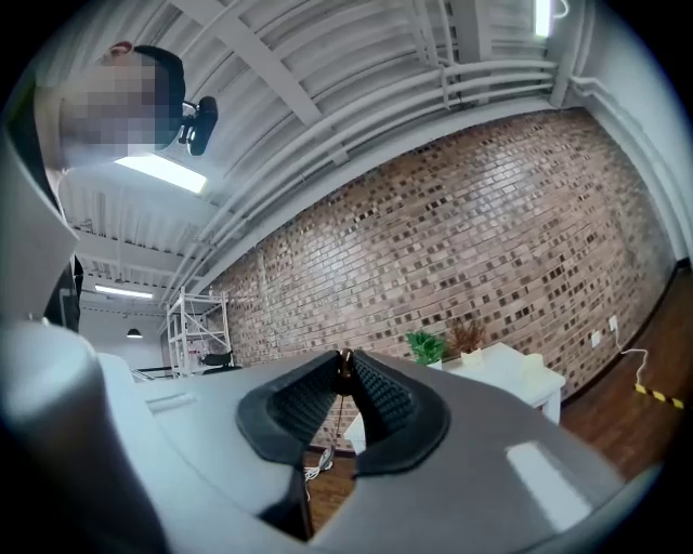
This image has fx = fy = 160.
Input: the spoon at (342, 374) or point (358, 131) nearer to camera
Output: The spoon at (342, 374).
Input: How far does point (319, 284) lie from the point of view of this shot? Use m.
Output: 1.338 meters.
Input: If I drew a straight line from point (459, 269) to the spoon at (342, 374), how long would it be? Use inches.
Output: 42.8 inches.
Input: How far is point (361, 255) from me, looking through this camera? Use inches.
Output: 48.1 inches.
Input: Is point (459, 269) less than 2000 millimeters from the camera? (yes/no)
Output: Yes.
